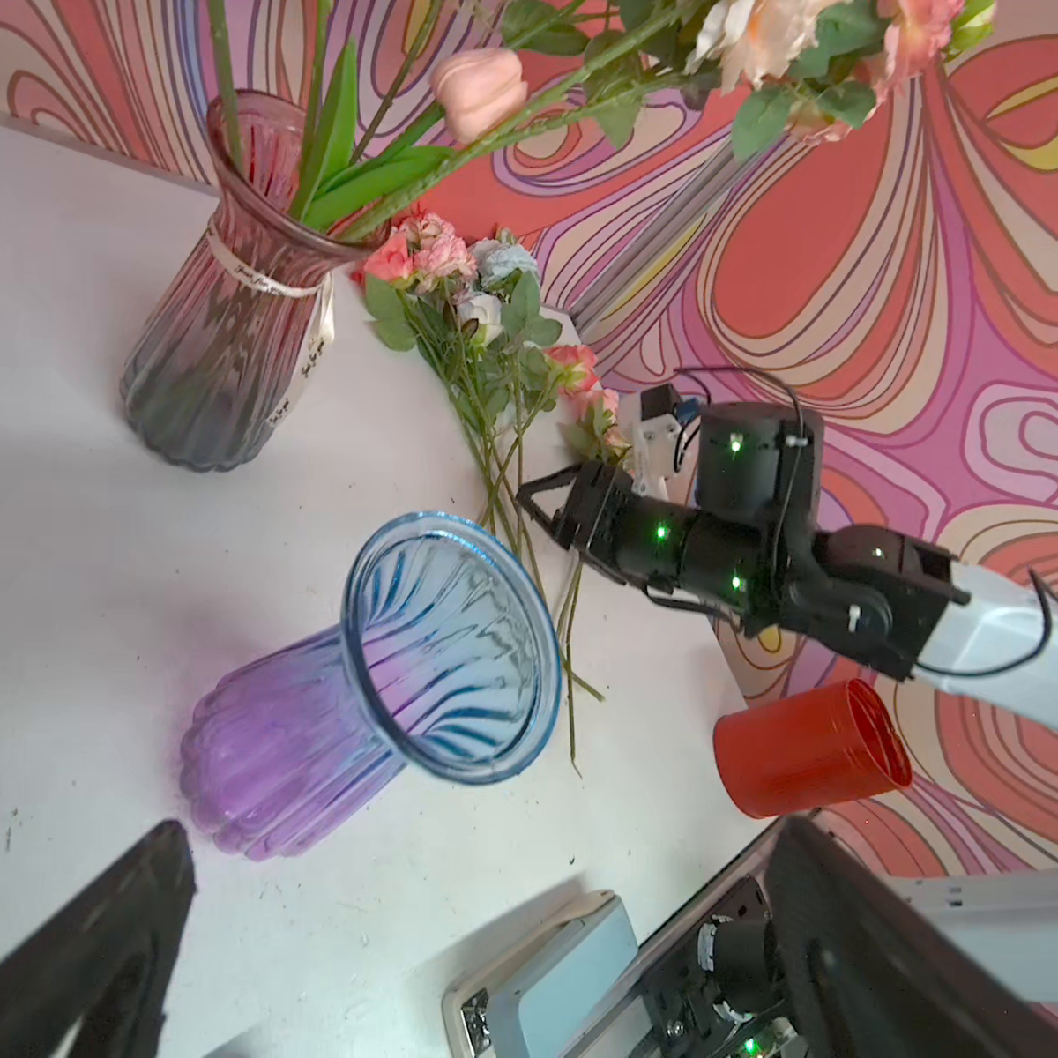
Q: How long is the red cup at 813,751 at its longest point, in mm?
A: About 182 mm
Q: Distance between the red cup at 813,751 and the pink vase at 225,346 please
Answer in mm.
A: About 613 mm
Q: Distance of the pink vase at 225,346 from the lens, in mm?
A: About 350 mm
